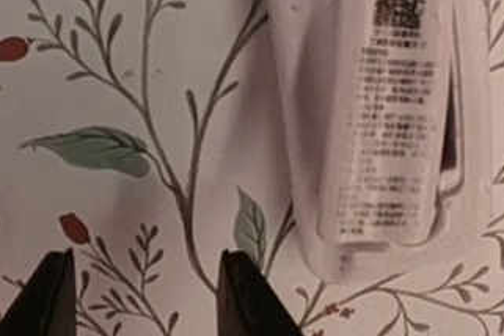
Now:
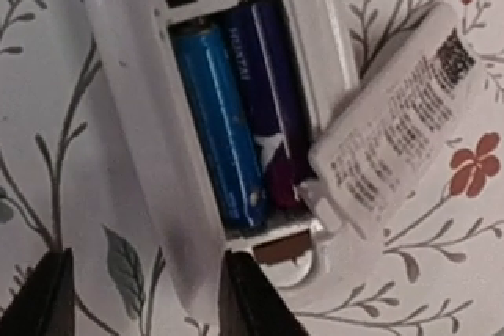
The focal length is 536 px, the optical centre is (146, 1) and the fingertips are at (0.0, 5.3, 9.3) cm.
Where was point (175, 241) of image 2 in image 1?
[318, 194]
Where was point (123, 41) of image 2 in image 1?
out of view
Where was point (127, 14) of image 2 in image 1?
out of view
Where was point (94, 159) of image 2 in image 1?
[240, 117]
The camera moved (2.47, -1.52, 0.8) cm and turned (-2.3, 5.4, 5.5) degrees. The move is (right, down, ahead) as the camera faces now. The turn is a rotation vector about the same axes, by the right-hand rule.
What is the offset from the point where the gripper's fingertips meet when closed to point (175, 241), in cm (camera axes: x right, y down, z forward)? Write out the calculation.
Match in image 1: (318, 194)
Lens distortion: too large to triangulate
Depth: about 10.3 cm
Right of the camera: about 0.6 cm
Down from the camera: about 4.9 cm
From the fingertips = (right, down, depth) - fingertips = (0.6, 4.9, 10.3) - (0.0, 5.3, 9.3) = (0.6, -0.4, 1.0) cm
If I closed now, would that point be between the fingertips? maybe
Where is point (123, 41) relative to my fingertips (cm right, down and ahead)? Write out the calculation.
Match in image 1: out of view, so can't triangulate
Depth: about 9.9 cm
Right of the camera = (x - centre x) * depth / focal length = (123 - 146) * 9.9 / 536 = -0.4 cm
Down from the camera = (y - centre y) * depth / focal length = (41 - 1) * 9.9 / 536 = 0.7 cm
From the fingertips = (right, down, depth) - fingertips = (-0.4, 0.7, 9.9) - (0.0, 5.3, 9.3) = (-0.4, -4.6, 0.6) cm
If I closed now, would that point be between the fingertips? no
